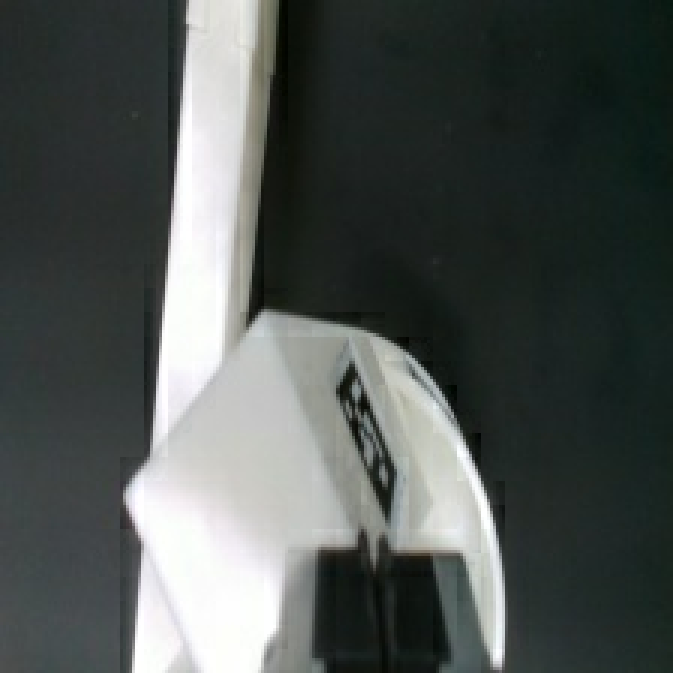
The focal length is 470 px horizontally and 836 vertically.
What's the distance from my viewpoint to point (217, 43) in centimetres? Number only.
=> 14.5
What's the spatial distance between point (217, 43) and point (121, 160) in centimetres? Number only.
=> 6.0
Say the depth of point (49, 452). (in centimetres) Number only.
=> 19.4
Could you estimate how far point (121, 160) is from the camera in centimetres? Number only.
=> 18.2
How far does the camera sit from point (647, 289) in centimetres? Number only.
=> 17.4
